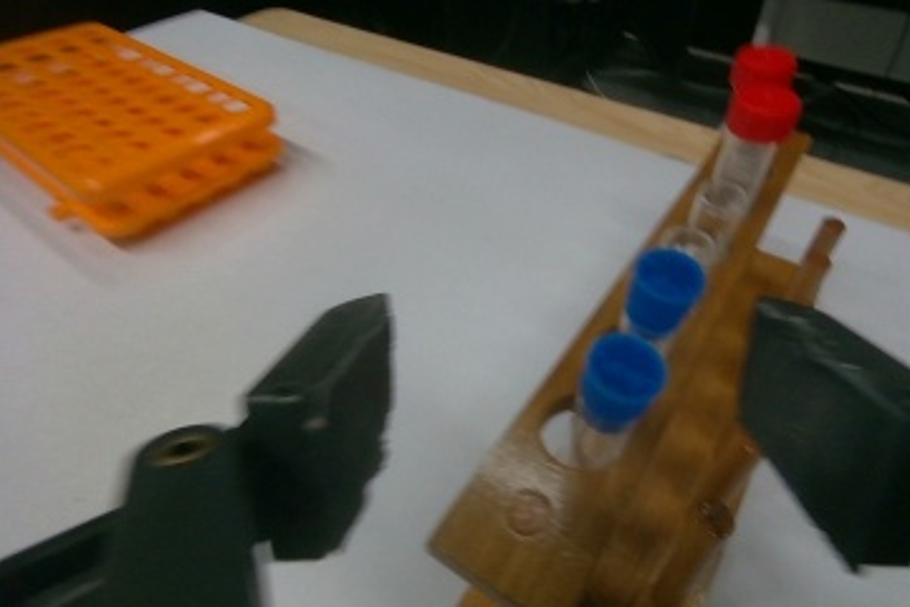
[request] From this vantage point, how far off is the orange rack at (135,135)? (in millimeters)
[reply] 325 millimeters
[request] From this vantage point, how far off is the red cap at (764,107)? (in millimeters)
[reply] 170 millimeters
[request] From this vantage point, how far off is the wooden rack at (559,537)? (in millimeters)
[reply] 124 millimeters
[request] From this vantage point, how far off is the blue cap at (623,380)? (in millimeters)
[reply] 112 millimeters
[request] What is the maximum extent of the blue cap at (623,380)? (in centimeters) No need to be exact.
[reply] 2 centimeters
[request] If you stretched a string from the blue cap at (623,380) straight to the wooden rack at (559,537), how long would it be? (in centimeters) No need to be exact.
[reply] 4 centimeters
